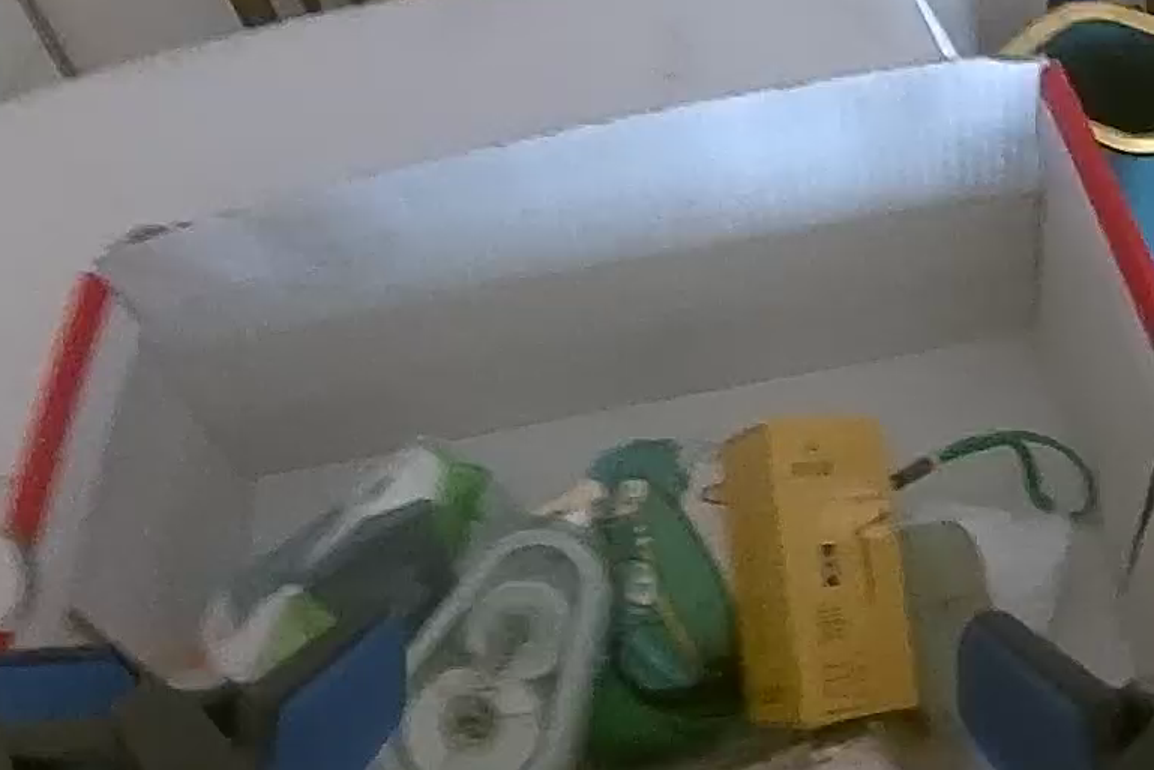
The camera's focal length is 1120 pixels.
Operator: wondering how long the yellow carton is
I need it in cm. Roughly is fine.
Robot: 7cm end to end.
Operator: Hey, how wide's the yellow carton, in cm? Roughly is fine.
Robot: Just about 4cm.
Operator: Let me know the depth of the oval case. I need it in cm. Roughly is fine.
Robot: Maybe 26cm.
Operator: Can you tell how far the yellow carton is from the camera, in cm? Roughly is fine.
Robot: I'd estimate 25cm.
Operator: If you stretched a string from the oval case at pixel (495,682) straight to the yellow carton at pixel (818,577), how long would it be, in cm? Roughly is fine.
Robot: ~8cm
